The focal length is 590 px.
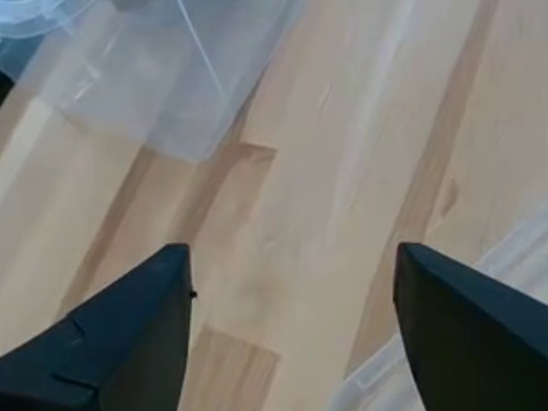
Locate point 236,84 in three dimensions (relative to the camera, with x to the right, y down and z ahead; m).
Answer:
(-0.023, -0.071, 0.345)

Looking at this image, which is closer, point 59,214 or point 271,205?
point 271,205

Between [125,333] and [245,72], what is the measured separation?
11.57 inches

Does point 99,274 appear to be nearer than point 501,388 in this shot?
No

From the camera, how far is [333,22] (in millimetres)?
348

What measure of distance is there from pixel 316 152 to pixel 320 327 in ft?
0.303

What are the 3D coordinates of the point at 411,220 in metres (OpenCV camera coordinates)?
(0.063, 0.006, 0.282)

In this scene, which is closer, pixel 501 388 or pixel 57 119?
pixel 501 388

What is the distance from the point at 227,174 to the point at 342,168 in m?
0.064

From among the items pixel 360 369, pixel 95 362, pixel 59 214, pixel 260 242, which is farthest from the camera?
pixel 59 214

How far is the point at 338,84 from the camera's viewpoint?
32.8 centimetres

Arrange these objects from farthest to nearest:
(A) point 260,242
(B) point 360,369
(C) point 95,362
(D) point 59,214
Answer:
(D) point 59,214 → (A) point 260,242 → (B) point 360,369 → (C) point 95,362

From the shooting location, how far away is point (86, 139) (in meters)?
0.371

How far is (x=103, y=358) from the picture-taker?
0.064 metres

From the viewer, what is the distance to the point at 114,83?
0.279 metres

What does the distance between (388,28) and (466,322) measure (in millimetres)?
280

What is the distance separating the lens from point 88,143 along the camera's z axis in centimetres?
36.9

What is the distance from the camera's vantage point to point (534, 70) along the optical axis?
0.971ft

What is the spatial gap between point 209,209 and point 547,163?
16.5cm

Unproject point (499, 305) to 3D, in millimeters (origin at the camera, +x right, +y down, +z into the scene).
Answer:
(29, 13, 81)

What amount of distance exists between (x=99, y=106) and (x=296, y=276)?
150 millimetres

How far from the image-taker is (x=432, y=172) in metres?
0.289

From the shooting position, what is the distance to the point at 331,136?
315mm
